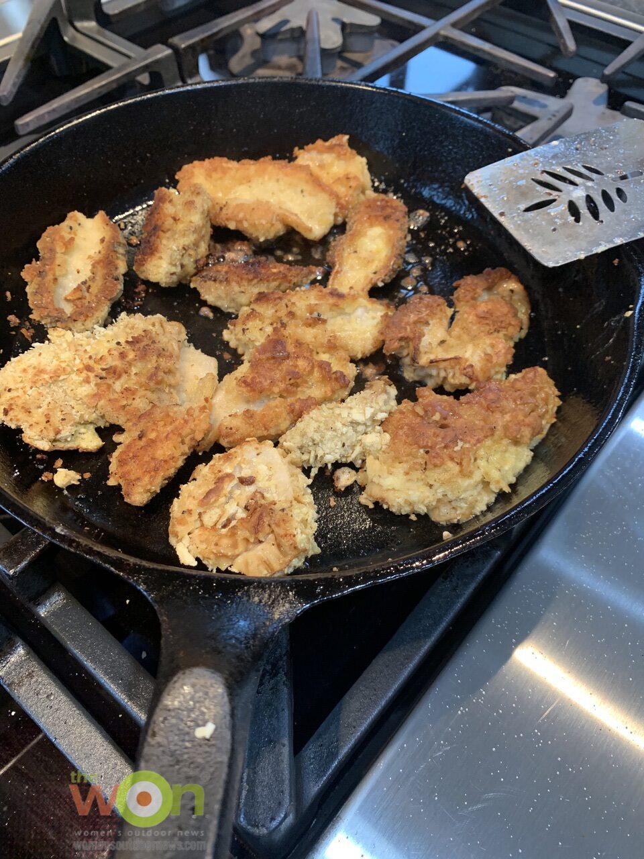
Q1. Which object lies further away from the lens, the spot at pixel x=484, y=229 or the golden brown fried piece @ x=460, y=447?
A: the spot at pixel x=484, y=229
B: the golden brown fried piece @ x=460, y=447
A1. A

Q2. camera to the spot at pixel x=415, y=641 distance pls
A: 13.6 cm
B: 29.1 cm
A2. B

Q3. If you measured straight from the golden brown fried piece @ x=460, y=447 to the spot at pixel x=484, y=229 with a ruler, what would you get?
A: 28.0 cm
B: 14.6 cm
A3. B

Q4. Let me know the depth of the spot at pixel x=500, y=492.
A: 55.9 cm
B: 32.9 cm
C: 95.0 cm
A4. B

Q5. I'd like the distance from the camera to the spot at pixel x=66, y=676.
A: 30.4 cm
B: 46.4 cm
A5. A

